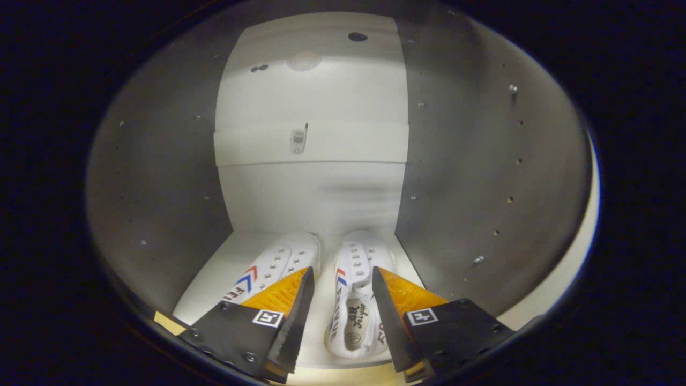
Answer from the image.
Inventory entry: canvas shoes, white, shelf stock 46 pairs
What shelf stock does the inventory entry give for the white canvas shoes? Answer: 46 pairs
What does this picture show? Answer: A gripper with black and orange fingers is positioned over a pair of white lace-less shoes inside a cabinet-like compartment.
Of the cabinet floor seen at (225, 257) and pixel (482, 166), which has the smaller depth? Answer: Pixel (482, 166).
Estimate the camera's range to pixel (223, 251). Answer: 9.5 inches.
Compare pixel (436, 229) with the shoe cabinet seen at (471, 161): which one is closer to the camera? Answer: The shoe cabinet seen at (471, 161).
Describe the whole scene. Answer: A fisheye view looks into a compartment with a pale back panel and floor and dark grey side walls dotted with small holes. Two white shoes without laces, with red and blue marks on their sides, stand side by side on the floor. The black and orange fingers of a gripper reach in from the bottom of the view.
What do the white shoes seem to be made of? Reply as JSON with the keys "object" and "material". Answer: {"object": "white shoes", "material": "canvas or similar fabric"}
